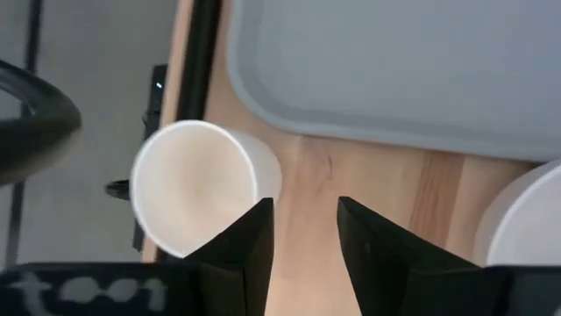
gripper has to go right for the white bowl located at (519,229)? Yep.
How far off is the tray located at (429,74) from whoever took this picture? 0.216 metres.
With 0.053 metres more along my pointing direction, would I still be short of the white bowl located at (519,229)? Yep.
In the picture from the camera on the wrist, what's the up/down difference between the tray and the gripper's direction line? 0.044 metres up.
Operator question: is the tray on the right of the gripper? Yep.
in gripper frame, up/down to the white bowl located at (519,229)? 0.064 metres down.
